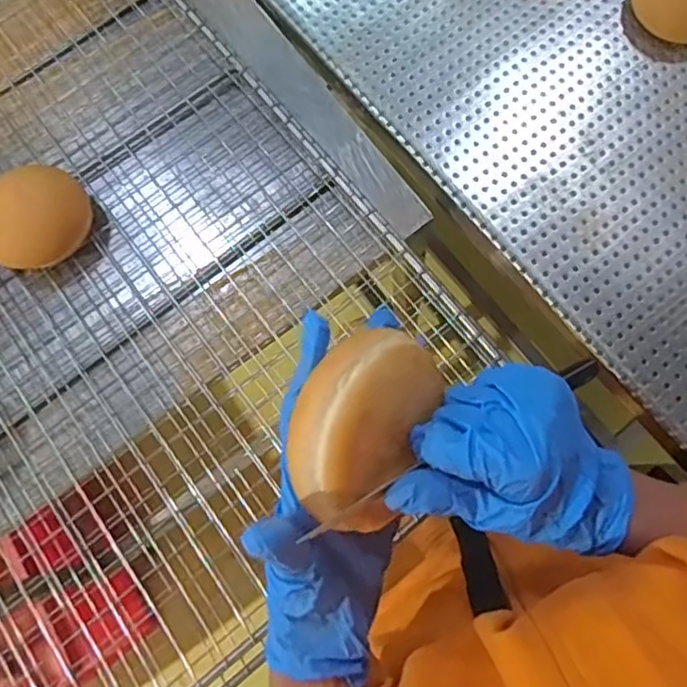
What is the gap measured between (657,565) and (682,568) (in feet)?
0.037

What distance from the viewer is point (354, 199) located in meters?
0.610

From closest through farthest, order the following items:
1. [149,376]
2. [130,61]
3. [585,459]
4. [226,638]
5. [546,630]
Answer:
[546,630], [585,459], [226,638], [149,376], [130,61]

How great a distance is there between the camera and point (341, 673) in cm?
36.5

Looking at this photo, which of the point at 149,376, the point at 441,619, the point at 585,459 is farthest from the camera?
the point at 149,376

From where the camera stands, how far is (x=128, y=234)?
63.1cm

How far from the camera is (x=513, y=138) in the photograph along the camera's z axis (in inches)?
24.69

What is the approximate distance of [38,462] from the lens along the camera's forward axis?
591mm

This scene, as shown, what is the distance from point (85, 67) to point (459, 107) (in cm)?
39.8

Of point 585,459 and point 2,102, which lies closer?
point 585,459

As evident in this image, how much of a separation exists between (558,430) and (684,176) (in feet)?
1.388

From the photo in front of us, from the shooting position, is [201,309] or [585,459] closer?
[585,459]

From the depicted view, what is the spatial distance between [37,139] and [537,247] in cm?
51.5

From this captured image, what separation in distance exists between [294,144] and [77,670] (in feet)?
1.606

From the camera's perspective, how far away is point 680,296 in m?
0.576

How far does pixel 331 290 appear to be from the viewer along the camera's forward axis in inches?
23.60

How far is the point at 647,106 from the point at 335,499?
0.549 metres

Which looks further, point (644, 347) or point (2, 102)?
point (2, 102)

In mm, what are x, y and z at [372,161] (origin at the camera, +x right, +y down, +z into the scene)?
(29, -186, 636)

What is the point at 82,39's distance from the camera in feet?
2.223

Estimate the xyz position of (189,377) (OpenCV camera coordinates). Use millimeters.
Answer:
(-138, 28, 596)

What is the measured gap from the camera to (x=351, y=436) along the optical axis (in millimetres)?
299

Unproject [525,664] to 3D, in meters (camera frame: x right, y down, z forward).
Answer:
(0.074, 0.128, 0.273)
